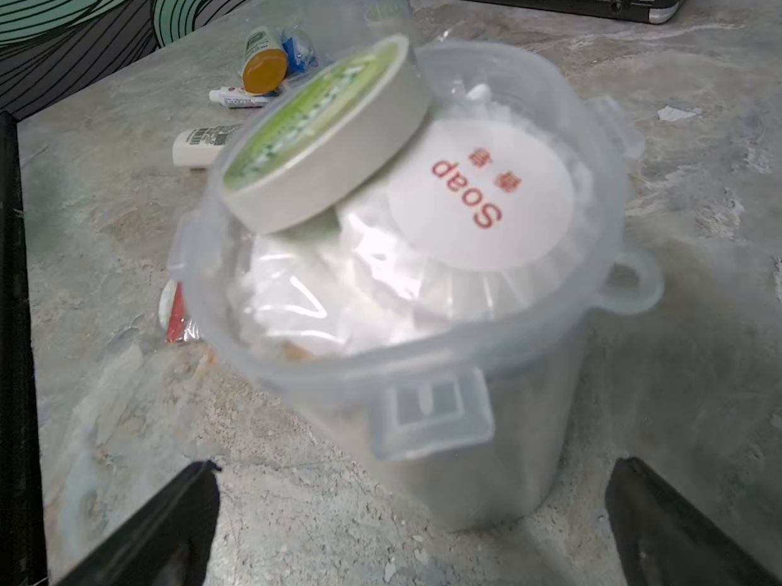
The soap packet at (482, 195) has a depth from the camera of 8cm.
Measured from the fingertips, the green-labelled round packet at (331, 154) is 7cm away.
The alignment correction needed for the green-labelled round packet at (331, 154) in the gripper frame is 1cm to the left and 7cm up.
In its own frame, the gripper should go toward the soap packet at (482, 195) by 1cm to the right and 6cm up.
